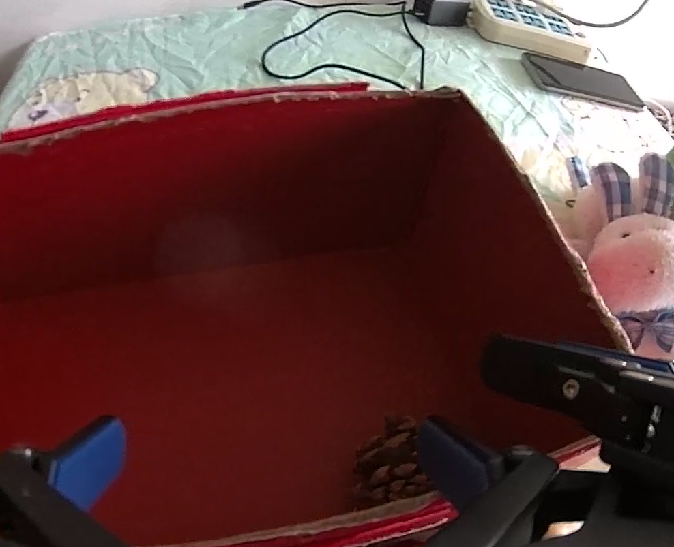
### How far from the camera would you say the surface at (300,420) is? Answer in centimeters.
That's 26.9 cm.

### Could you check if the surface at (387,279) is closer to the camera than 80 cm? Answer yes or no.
Yes.

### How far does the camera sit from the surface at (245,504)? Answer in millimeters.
Maybe 236 mm.

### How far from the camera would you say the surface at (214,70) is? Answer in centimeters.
Maybe 47.3 cm.

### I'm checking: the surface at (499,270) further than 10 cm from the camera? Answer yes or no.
Yes.

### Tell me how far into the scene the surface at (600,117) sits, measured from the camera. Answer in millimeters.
I'd say 507 mm.

